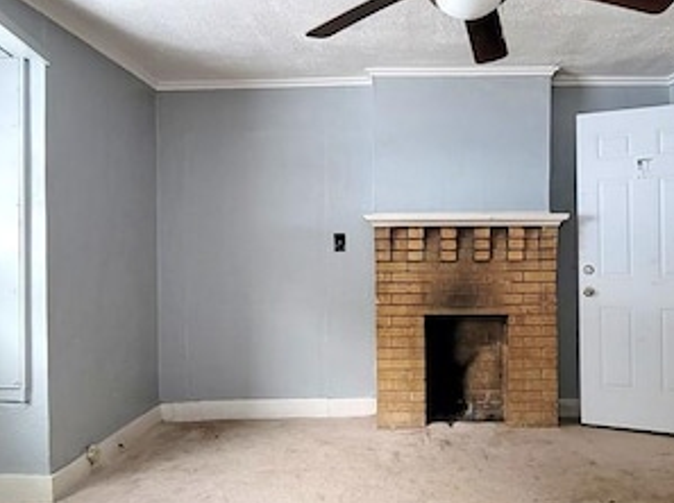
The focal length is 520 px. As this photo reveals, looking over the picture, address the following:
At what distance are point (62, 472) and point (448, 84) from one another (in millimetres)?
3081

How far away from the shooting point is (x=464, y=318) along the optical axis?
356cm

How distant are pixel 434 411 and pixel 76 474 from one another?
2145 millimetres

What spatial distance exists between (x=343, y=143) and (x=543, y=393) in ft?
6.98

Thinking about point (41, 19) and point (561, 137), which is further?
point (561, 137)

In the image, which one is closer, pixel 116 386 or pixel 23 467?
pixel 23 467

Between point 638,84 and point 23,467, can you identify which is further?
point 638,84

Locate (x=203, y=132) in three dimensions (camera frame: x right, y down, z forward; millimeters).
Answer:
(-884, -821, 3695)

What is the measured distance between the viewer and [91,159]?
297cm

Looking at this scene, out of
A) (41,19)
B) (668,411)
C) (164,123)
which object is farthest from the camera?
(164,123)

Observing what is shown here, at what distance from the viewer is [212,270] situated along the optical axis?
3.72m

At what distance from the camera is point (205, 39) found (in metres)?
2.91

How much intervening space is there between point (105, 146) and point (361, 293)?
181 cm

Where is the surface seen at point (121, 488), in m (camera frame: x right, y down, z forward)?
(-1.04, 1.18, 2.69)

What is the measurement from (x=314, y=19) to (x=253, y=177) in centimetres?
134

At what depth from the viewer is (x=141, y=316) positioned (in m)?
3.50

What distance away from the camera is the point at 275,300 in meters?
3.68

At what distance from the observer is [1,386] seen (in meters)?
2.58

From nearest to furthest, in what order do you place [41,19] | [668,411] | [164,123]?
[41,19] → [668,411] → [164,123]

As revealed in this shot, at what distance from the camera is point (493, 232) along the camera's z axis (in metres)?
3.31

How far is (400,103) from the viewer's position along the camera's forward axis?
343cm

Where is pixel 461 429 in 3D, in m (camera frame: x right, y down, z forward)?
(0.83, 1.14, 3.26)

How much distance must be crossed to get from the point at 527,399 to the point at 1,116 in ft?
10.8
